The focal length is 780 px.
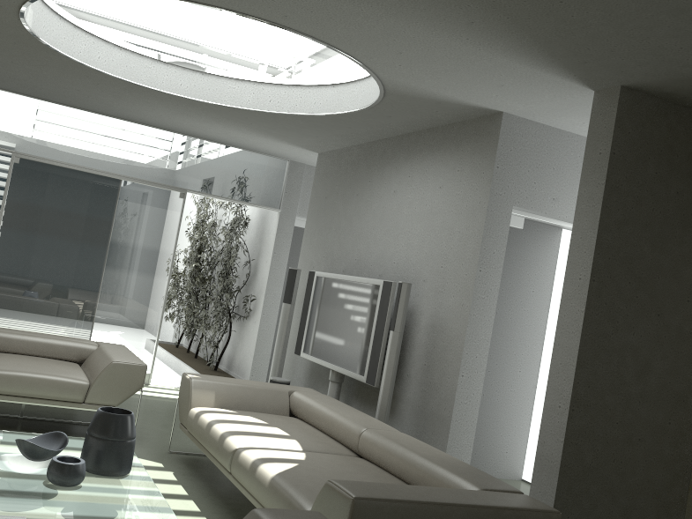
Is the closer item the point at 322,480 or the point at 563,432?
the point at 322,480

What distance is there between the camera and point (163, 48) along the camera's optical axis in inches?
241

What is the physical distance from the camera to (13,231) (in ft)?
24.9

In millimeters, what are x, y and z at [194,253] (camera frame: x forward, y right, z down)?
(10059, -1967, -80)

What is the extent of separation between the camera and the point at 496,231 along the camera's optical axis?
526 centimetres

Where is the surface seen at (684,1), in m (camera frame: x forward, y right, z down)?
(3.14, 1.34, -1.02)

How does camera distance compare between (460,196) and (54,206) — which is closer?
(460,196)

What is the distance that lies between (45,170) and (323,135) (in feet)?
9.45

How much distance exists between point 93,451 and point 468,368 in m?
2.46

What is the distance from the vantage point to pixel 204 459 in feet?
18.0

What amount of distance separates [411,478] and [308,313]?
10.3ft

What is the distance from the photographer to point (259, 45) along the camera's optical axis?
5.60 meters

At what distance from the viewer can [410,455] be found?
406 centimetres

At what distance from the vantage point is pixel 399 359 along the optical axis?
588 cm

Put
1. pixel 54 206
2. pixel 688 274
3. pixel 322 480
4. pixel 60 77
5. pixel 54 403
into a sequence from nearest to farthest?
pixel 322 480 → pixel 688 274 → pixel 54 403 → pixel 60 77 → pixel 54 206

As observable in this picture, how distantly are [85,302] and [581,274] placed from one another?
5.35 meters

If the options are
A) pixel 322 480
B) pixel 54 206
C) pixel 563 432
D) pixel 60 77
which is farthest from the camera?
pixel 54 206

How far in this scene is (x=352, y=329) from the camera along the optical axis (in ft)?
20.2

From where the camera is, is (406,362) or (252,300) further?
(252,300)

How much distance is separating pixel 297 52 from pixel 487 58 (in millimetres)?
1822

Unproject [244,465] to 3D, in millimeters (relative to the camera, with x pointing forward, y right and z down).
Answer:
(4018, -521, 1058)

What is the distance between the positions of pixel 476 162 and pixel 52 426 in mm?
3561

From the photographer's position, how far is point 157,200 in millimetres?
8189
